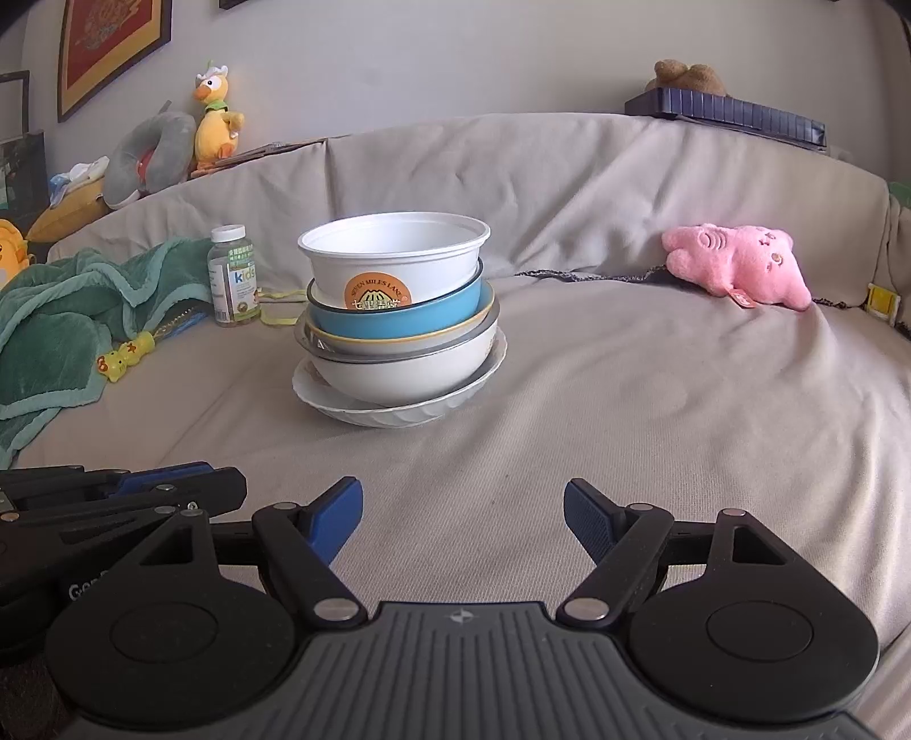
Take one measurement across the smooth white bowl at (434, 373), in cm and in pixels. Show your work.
Actual size ~ 12.7 cm
Opposite edges: (325, 379), (487, 354)
Size in pixels = sqrt((487 - 325)**2 + (379 - 354)**2) = 164 px
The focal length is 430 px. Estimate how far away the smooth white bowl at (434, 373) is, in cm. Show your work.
Depth = focal length * actual size / size in pixels = 430 * 12.7 / 164 = 33.3 cm
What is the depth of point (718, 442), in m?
0.278
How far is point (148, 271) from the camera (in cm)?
60.0
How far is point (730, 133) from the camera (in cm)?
52.2
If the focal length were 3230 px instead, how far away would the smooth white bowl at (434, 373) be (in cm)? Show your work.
Depth = focal length * actual size / size in pixels = 3230 * 12.7 / 164 = 250.1 cm
